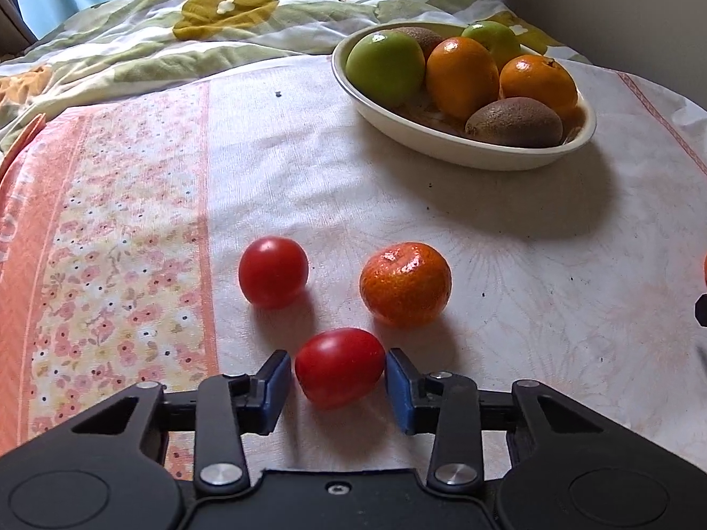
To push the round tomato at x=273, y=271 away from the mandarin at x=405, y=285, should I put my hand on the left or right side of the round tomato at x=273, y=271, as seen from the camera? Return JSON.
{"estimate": "right"}
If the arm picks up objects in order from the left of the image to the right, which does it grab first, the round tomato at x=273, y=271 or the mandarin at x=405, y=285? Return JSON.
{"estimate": "the round tomato"}
